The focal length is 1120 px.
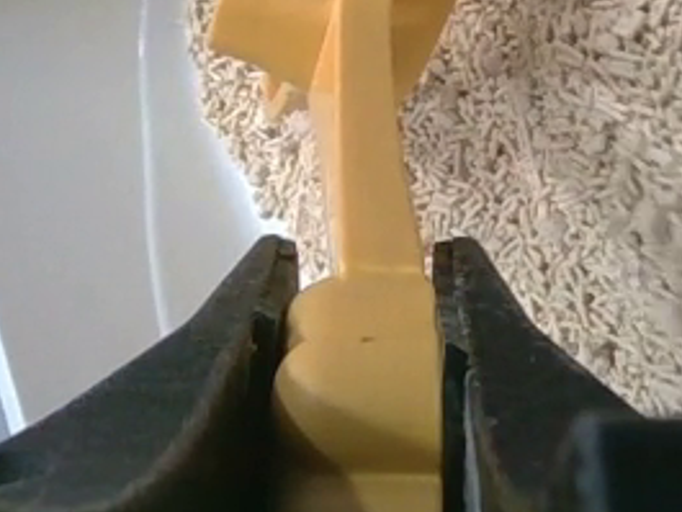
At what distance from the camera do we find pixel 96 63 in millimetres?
336

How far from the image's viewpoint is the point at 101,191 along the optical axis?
327 millimetres

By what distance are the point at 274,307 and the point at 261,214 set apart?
0.200 meters

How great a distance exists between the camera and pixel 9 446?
84mm

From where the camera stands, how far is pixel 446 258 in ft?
0.439

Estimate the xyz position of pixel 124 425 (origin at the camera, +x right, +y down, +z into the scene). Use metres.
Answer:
(-0.016, 0.012, 0.086)

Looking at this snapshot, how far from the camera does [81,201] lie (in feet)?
1.060

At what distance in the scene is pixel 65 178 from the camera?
32.3cm

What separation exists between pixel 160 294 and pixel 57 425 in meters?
0.238

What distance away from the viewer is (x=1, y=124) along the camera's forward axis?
320 millimetres

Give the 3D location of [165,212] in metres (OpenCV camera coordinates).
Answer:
(-0.051, -0.014, 0.332)

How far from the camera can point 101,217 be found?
324 millimetres

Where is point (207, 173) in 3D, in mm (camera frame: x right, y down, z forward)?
(-39, -25, 333)

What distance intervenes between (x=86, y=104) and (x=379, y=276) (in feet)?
0.761

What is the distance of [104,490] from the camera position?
0.071 meters
